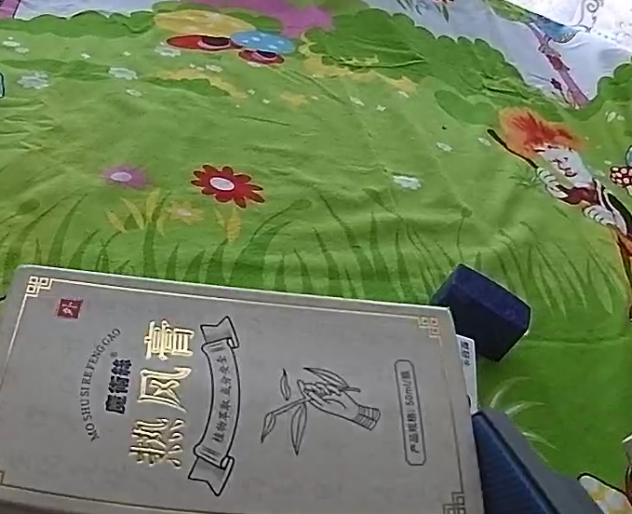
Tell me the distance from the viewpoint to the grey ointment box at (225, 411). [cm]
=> 9.7 cm.
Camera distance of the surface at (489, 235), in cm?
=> 37.5 cm.
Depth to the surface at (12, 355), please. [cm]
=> 9.3 cm.
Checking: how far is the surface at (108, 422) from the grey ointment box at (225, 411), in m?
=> 0.020 m.
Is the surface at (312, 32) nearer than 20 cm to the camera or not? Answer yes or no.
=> No.
